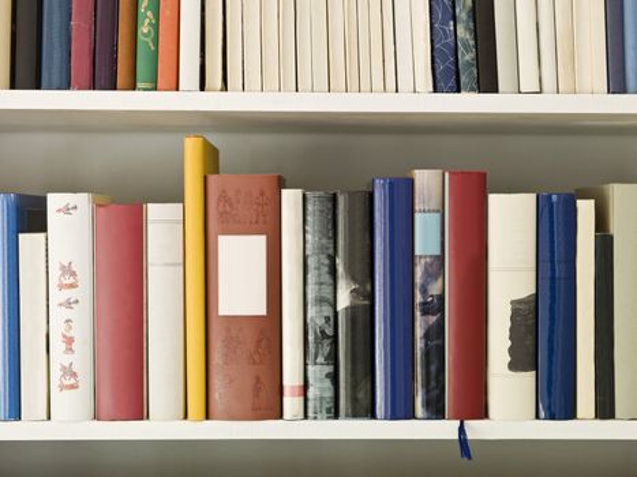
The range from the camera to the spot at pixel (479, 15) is 4.0 feet.
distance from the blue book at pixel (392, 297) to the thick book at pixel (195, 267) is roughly 0.6 feet
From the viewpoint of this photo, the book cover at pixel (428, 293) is 4.0 feet away.
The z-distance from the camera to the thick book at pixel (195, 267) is 3.9 feet.
